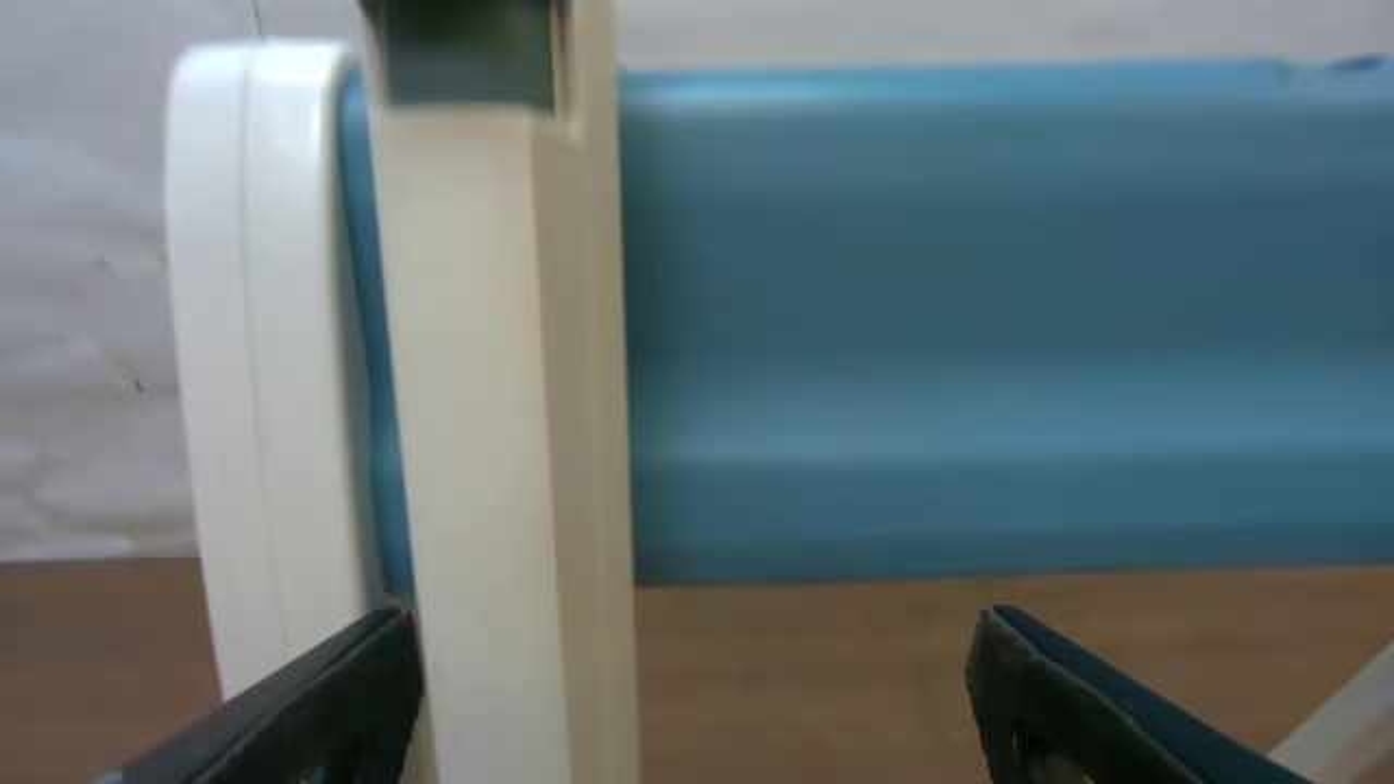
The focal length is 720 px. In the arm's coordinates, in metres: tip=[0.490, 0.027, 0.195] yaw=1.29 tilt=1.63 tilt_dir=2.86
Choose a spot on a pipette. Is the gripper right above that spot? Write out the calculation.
Pipette: at (512, 414)
Where the gripper would land: (695, 615)
Offset right in the image ≈ -0.019 m
Offset up in the image ≈ -0.009 m (measured in the arm's xy plane; from this camera angle, the point appears above the landing spot)
Image right, in the arm's axes = (cos(yaw), sin(yaw)) = (cos(1.29), sin(1.29)) = (0.277, 0.961)
Image up, in the arm's axes = (-sin(yaw), cos(yaw)) = (-0.961, 0.277)
Move = offset right × image right + offset up × image up = -0.019 × (0.277, 0.961) + (-0.009) × (-0.961, 0.277) = (0.003, -0.021) m
New position = tip + move = (0.490, 0.027) + (0.003, -0.021) = (0.493, 0.006) m
Length of the move = √(0.003² + (-0.021)²) = 0.021 m
Lined up (within 0.02 m)? 0.021 ≥ 0.02, so no
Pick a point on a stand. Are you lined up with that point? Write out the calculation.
Stand: at (264, 327)
Where the gripper would land: (695, 615)
Offset right in the image ≈ -0.053 m
Offset up in the image ≈ 0.007 m
Image right, in the arm's axes = (cos(yaw), sin(yaw)) = (cos(1.29), sin(1.29)) = (0.277, 0.961)
Image up, in the arm's axes = (-sin(yaw), cos(yaw)) = (-0.961, 0.277)
Move = offset right × image right + offset up × image up = -0.053 × (0.277, 0.961) + 0.007 × (-0.961, 0.277) = (-0.021, -0.049) m
New position = tip + move = (0.490, 0.027) + (-0.021, -0.049) = (0.469, -0.022) m
Length of the move = √((-0.021)² + (-0.049)²) = 0.053 m
Lined up (within 0.02 m)? 0.053 ≥ 0.02, so no
